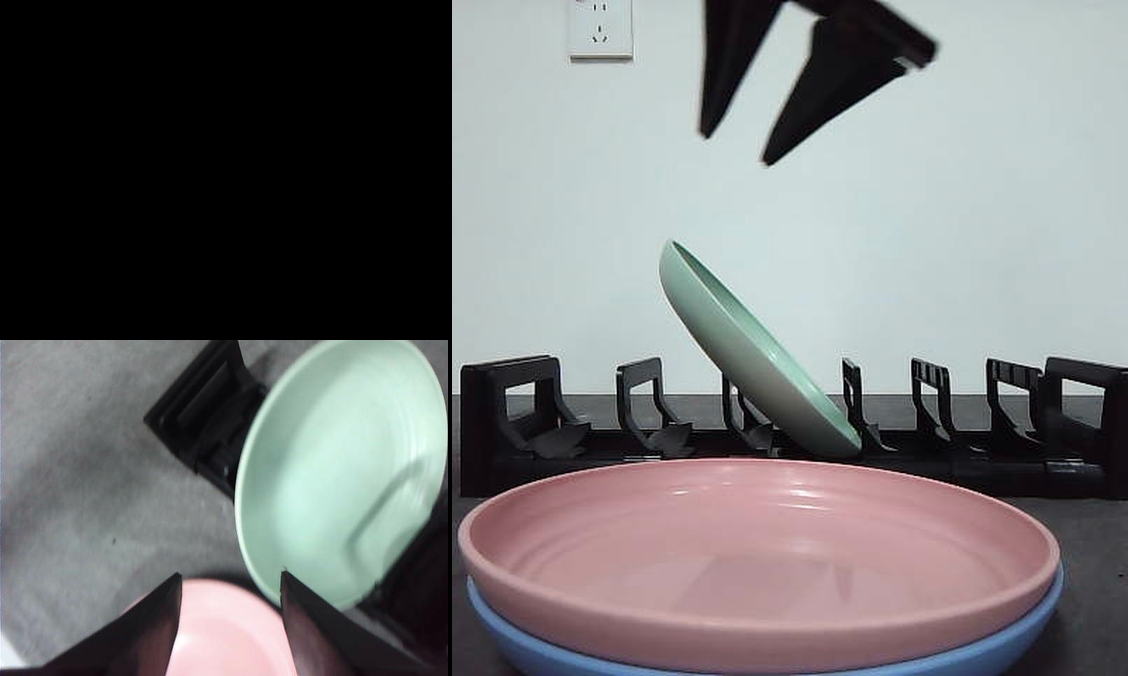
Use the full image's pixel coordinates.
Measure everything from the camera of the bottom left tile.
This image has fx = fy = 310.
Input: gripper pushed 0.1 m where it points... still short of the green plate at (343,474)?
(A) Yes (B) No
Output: (A)
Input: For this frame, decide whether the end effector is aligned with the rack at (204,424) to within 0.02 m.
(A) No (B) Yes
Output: (A)
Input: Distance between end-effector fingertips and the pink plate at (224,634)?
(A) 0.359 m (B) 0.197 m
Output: (B)
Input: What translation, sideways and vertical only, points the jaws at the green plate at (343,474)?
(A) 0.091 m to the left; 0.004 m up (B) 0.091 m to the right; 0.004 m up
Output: (B)
